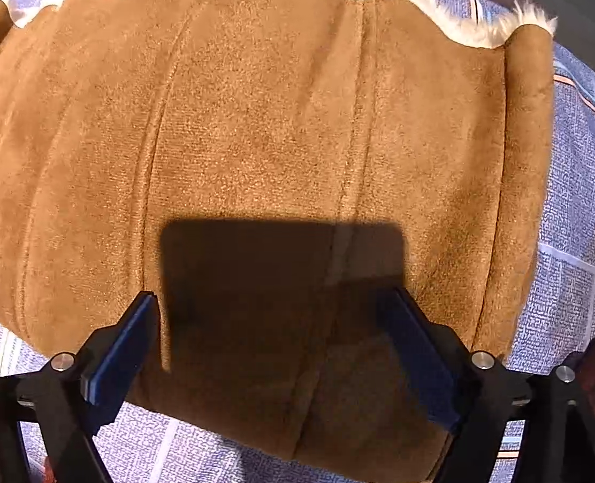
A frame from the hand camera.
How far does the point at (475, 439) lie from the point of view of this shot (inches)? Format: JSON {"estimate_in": 2}
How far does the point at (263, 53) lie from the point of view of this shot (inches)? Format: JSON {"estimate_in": 5}
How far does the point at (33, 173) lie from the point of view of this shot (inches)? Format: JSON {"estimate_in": 5}
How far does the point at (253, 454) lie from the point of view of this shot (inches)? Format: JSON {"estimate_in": 7}
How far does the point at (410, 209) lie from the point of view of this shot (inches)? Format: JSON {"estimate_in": 5}
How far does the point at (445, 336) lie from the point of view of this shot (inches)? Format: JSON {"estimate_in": 4}
